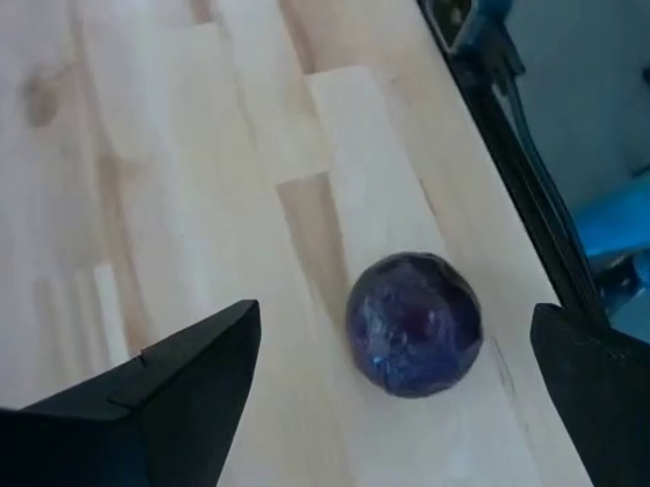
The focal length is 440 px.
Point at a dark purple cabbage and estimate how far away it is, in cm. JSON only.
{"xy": [412, 318], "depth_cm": 18.0}
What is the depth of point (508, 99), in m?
0.28
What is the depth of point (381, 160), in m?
0.26
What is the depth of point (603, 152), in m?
1.26
